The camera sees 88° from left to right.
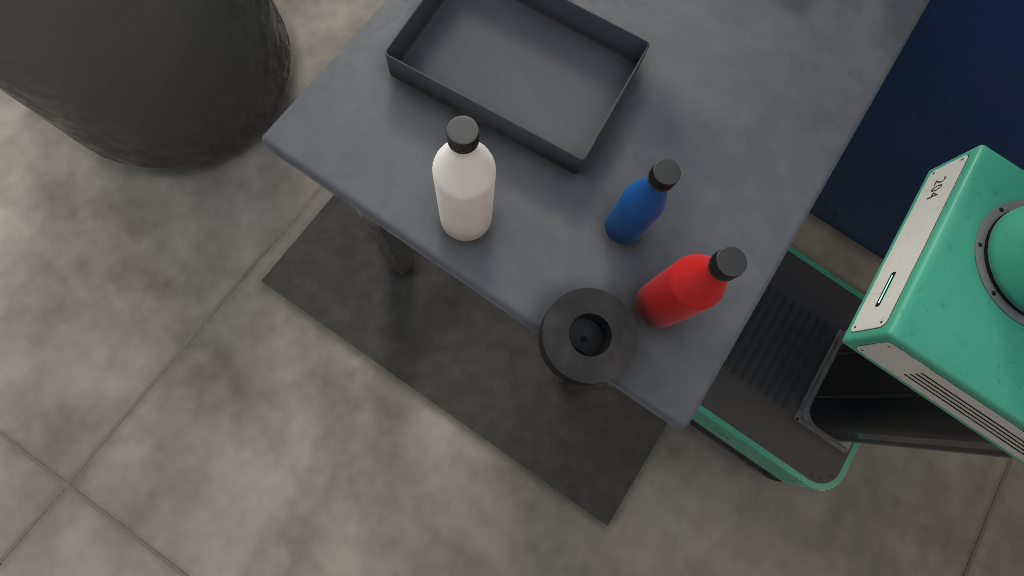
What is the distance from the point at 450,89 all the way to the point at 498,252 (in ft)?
0.773

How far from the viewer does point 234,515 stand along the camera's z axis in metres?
1.296

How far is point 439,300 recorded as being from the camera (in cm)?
144.0

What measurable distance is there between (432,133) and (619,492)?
1024mm

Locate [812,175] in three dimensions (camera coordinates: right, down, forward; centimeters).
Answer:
(45.4, -17.0, 80.6)

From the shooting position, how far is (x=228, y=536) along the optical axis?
1.284 meters

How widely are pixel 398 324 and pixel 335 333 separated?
0.539 ft

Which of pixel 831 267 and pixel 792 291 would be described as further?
pixel 831 267

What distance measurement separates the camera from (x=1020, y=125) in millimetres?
1033

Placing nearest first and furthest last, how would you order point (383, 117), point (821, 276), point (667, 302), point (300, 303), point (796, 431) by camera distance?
point (667, 302) → point (383, 117) → point (796, 431) → point (821, 276) → point (300, 303)

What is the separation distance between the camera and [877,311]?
63.5 cm

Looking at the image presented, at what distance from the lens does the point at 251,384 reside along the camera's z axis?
1368 mm

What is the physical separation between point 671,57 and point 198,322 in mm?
1288

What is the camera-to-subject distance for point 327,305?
4.645 feet

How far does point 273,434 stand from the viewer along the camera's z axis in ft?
4.410

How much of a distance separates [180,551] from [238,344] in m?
0.501

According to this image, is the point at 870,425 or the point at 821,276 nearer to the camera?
the point at 870,425

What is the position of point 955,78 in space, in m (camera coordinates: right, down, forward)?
(0.858, -0.405, 1.031)

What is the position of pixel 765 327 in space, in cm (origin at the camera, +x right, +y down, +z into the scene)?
(58.3, 9.1, 122.6)

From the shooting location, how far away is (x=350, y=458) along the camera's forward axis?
1344mm

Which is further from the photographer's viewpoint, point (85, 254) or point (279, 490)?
point (85, 254)

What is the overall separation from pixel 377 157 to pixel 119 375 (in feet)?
3.525

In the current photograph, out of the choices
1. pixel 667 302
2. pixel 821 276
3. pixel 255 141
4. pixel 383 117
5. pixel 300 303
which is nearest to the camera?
pixel 667 302
